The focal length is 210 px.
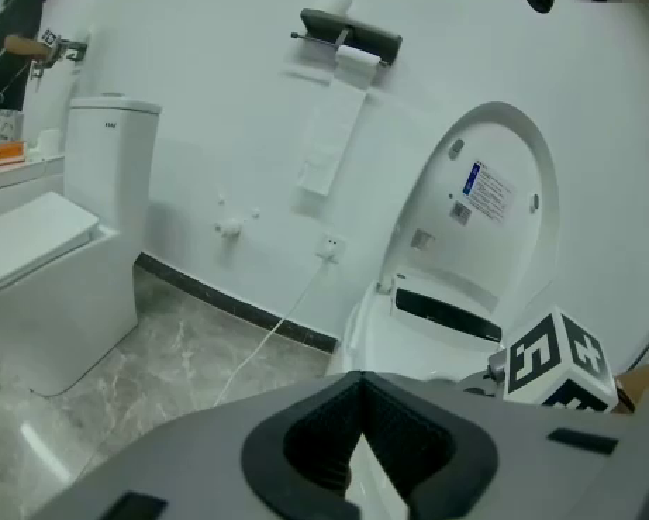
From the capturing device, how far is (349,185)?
61.6 cm

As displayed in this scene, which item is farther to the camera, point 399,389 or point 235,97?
point 235,97

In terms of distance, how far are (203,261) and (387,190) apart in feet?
2.419

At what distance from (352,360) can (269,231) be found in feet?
1.708

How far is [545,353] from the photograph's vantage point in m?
0.088

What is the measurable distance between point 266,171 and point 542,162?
784mm

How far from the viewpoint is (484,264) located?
0.420 meters

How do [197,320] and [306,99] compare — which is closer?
[306,99]

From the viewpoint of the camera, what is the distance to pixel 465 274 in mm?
430

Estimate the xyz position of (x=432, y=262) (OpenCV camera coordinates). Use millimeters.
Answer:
(239, 4, 431)

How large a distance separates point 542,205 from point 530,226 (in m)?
0.071

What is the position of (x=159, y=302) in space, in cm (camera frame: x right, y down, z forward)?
(-69.4, 16.5, 78.7)

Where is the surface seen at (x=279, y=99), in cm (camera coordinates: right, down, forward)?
(-14.9, -48.6, 57.0)

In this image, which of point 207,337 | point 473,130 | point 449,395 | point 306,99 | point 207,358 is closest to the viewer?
point 449,395

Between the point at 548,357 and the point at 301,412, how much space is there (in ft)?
0.502

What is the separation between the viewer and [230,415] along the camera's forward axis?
0.212 ft

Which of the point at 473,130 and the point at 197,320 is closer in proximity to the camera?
the point at 473,130

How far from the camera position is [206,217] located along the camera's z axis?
75.1cm

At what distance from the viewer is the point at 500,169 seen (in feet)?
1.250

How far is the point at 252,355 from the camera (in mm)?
731

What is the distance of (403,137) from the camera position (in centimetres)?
53.8

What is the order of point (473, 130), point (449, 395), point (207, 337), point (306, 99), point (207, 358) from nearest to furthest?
1. point (449, 395)
2. point (473, 130)
3. point (306, 99)
4. point (207, 358)
5. point (207, 337)

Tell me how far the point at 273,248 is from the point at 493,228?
0.659 metres
